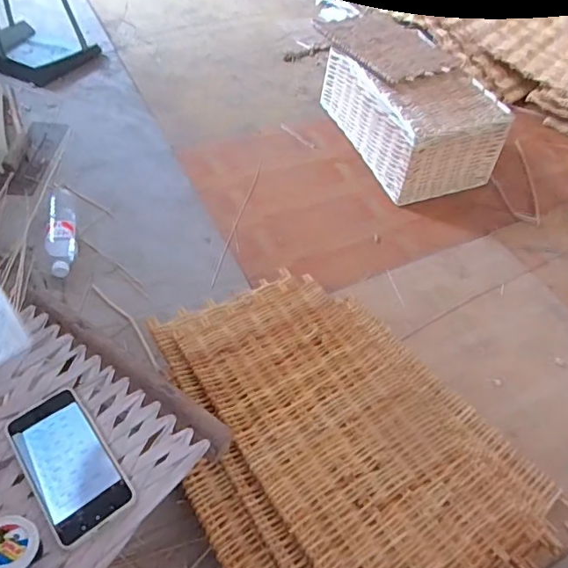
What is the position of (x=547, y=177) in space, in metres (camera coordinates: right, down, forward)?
(0.643, -0.261, 1.213)

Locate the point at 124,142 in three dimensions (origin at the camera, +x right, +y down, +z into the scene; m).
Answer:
(-0.408, -0.361, 1.269)

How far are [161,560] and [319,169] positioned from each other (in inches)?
36.14

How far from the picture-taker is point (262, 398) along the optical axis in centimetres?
77.3

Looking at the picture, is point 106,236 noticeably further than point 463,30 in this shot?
No

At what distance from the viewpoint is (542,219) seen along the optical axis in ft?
3.763

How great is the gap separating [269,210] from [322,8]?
1.006 meters

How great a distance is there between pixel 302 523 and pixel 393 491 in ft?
0.453

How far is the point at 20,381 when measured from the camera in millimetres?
564

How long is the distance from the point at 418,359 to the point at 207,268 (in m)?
0.459

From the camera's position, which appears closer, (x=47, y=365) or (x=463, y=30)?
(x=47, y=365)

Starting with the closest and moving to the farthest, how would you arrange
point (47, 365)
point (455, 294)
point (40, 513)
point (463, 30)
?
point (40, 513), point (47, 365), point (455, 294), point (463, 30)

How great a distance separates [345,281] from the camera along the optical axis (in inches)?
40.53

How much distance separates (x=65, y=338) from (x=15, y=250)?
52.4 cm

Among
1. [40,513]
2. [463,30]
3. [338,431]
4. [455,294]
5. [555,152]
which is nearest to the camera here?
[40,513]

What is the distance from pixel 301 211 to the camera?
1.165 m

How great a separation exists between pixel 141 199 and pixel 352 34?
2.181ft

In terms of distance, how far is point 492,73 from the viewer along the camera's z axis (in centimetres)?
141.7

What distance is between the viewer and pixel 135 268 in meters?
1.018

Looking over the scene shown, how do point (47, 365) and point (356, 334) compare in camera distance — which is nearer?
point (47, 365)

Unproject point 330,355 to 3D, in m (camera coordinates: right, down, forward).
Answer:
(0.077, 0.120, 0.828)

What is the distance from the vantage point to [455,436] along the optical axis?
2.574 feet

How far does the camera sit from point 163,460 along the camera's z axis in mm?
511
